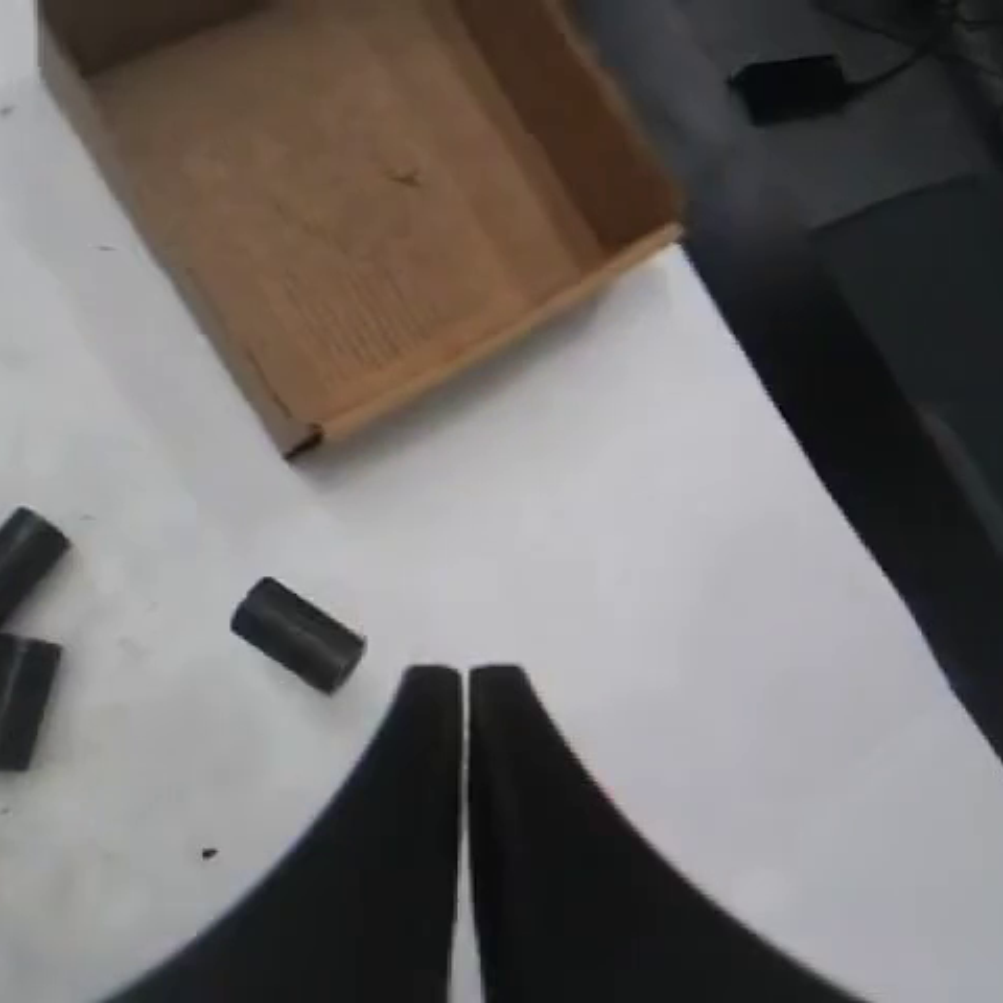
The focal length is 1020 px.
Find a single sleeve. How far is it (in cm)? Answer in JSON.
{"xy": [297, 634], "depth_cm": 29.9}
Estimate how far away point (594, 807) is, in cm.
8.4
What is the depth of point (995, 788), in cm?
39.5
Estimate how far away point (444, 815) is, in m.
0.086
